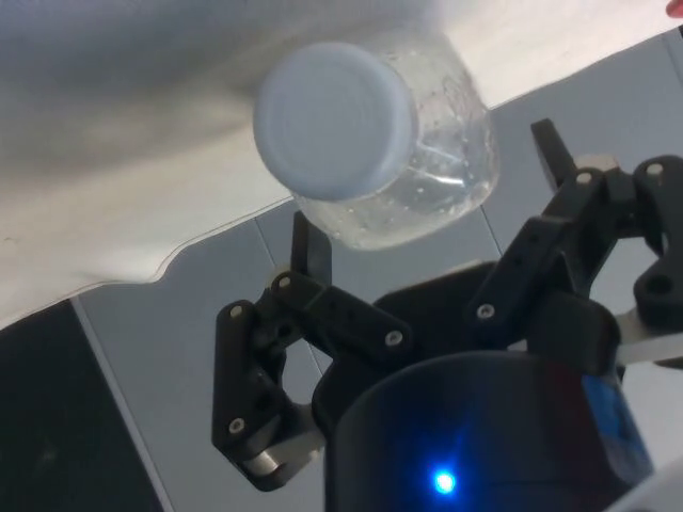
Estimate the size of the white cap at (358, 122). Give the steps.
Actual size ≈ 3.4 cm
Edge pixels: (254, 122), (416, 122)
Size in pixels = 416 − 254 = 162 px
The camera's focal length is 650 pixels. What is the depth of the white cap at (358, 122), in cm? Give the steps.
Depth = focal length × actual size / size in pixels = 650 × 3.4 / 162 = 13.6 cm
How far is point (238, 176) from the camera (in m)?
0.352
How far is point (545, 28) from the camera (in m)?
0.305
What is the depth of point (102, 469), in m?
1.156
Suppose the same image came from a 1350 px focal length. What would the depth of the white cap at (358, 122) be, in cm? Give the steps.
Depth = focal length × actual size / size in pixels = 1350 × 3.4 / 162 = 28.3 cm
